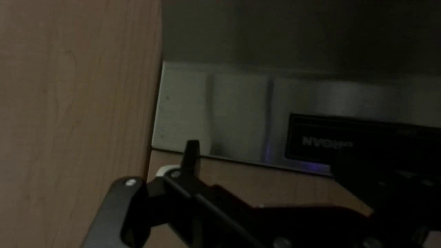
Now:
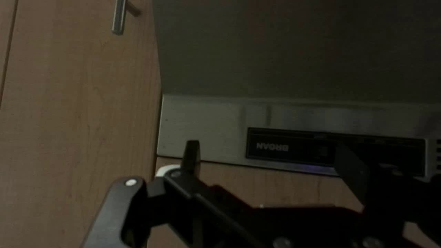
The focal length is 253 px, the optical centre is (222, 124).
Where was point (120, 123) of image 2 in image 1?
[101, 100]
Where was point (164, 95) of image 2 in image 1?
[165, 62]
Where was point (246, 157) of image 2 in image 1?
[285, 157]
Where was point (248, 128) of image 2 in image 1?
[291, 114]
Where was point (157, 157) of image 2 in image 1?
[152, 150]
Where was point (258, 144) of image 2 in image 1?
[305, 139]
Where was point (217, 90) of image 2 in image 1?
[245, 56]
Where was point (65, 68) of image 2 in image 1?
[29, 23]
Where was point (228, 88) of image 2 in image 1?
[263, 53]
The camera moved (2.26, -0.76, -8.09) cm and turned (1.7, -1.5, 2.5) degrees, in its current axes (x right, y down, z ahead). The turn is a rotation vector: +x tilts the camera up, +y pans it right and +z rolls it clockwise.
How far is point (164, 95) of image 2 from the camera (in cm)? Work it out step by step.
Match in image 1: (165, 62)
Lens distortion: small
With the camera's turn undone = (165, 62) rotated by (-1.7, 1.5, -2.5) degrees = (170, 73)
Parallax in y = 73 − 95 = -22 px
Pixels from centre = 73 − 124 = -51 px
Depth = (focal length × move down − pixels from centre × move ahead) / parallax = (253 × (-0.76) − (-51) × (-8.09)) / (-22) = (-192.28 − 412.59) / (-22) = -604.87 / (-22) = 27.5 cm
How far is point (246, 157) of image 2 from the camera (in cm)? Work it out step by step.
Match in image 1: (285, 157)
Lens distortion: small
With the camera's turn undone = (285, 157) rotated by (-1.7, 1.5, -2.5) degrees = (294, 162)
Parallax in x = 294 − 246 = 48 px
Pixels from centre = 294 − 222 = 72 px
Depth = (focal length × move right − pixels from centre × move ahead) / parallax = (253 × 2.26 − 72 × (-8.09)) / 48 = (571.78 − (-582.48)) / 48 = 1154.26 / 48 = 24.0 cm
